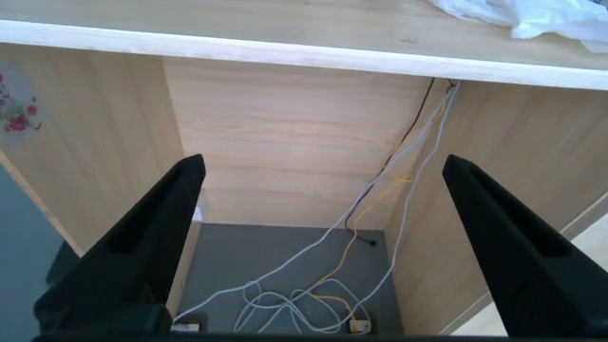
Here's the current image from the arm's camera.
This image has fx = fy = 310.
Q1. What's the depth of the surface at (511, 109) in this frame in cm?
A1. About 63.2 cm

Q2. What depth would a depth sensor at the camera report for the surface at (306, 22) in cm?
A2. About 28.5 cm

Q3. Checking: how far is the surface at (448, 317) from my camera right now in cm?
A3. About 81.7 cm

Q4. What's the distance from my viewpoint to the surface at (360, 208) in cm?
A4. About 119.7 cm

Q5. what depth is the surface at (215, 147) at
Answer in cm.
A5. About 99.2 cm

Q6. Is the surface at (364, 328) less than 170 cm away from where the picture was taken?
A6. Yes

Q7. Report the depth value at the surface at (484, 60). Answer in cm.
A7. About 24.9 cm

